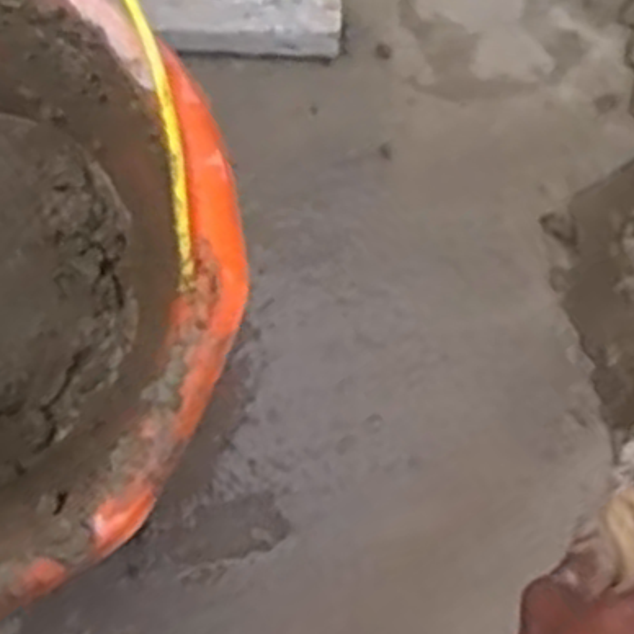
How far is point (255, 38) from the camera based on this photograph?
661mm

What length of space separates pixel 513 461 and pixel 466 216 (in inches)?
5.65

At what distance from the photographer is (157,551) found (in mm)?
638

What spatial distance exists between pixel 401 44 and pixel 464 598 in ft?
1.065

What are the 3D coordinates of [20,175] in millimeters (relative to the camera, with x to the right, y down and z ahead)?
(-162, -77, 606)

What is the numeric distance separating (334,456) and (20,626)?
197 mm

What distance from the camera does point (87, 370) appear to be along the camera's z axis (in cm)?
60.5

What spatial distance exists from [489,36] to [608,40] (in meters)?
0.071

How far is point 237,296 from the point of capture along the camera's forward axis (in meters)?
0.474

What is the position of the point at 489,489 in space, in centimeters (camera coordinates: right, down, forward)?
(9.5, 9.5, 65.7)

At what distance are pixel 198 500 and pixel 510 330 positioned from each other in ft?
0.668

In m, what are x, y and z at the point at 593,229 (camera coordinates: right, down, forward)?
(0.148, -0.048, 0.624)

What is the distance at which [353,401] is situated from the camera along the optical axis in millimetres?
659

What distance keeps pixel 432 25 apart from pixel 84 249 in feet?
0.856

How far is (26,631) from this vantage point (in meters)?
0.632

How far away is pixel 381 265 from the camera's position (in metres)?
0.675

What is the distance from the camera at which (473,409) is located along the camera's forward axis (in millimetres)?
662

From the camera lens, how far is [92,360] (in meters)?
0.605
